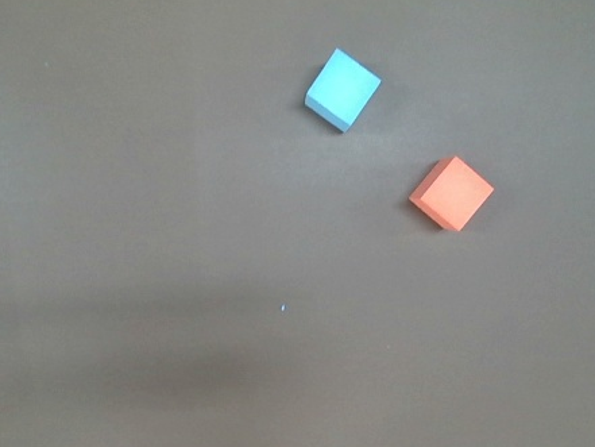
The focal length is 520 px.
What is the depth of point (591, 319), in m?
0.671
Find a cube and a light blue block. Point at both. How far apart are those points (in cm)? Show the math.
Cube: at (452, 192), depth ≈ 58.9 cm
Light blue block: at (344, 85), depth ≈ 57.1 cm
Offset in the image plane ≈ 16.8 cm
Depth offset = 58.9 − 57.1 = 1.8 cm
Total distance = √(offset in the image plane² + depth offset²) = √(16.8² + 1.8²) = 16.9 cm
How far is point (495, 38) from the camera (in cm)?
61.7
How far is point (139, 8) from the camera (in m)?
0.614
